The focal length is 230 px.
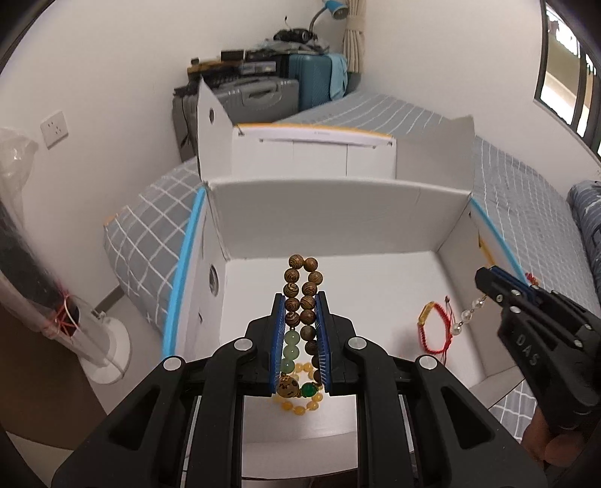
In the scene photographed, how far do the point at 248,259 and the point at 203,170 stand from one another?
132mm

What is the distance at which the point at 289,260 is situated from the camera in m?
0.130

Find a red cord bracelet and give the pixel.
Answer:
[431, 330]

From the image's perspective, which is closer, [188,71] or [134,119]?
[134,119]

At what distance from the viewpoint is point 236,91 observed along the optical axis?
1.892ft

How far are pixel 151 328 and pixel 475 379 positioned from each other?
982 millimetres

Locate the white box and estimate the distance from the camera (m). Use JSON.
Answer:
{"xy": [338, 222], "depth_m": 0.265}

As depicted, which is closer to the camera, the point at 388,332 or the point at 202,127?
the point at 202,127

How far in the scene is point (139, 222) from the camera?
1.076 ft

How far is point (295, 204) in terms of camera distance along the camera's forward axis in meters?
0.239

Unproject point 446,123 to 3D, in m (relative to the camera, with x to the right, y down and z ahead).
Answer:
(0.239, -0.201, 0.280)

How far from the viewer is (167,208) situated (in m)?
0.346

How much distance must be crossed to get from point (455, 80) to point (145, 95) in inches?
53.45

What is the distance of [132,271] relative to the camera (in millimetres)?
288

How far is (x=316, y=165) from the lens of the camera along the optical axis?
1.419 feet

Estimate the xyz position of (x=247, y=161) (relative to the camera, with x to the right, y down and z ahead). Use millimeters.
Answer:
(-99, -162, 412)

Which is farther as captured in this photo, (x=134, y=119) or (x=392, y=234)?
(x=134, y=119)

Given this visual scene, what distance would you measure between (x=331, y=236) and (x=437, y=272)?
0.179 m

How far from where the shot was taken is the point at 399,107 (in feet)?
2.977
